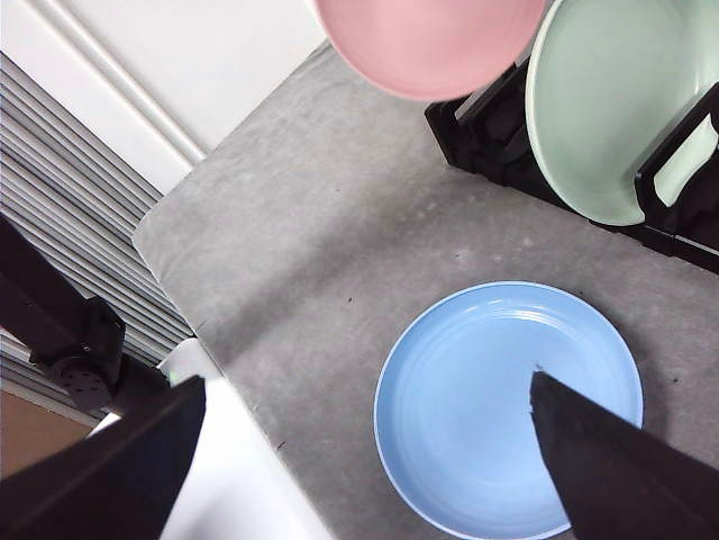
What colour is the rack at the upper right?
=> Black
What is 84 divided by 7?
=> 12
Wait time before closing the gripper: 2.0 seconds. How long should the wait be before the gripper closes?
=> The wait should be 2.0 seconds.
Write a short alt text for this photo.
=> A gripper's view of coloured plates and a dish rack on a grey surface.
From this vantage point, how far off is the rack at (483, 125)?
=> 50.8 cm
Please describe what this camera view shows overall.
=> Three round plates are in view around a grey surface, with one lying flat, one standing in a black rack and one partly cut off at the top edge. Dark gripper fingers reach in from the bottom of the view. A ridged grey panel and white surfaces are on the left.
